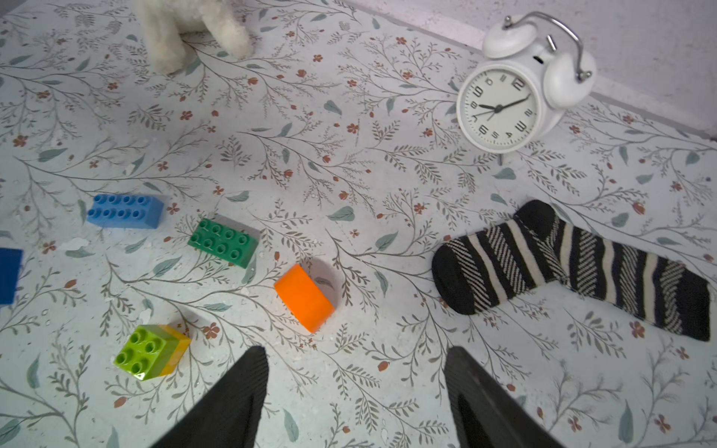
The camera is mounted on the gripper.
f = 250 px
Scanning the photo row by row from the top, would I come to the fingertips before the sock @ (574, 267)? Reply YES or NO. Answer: NO
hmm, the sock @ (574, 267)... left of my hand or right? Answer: Right
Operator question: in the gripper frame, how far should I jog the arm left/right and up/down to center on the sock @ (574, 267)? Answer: Right: 25.3 cm, down: 9.0 cm
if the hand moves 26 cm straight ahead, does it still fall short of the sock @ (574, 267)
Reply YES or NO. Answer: NO
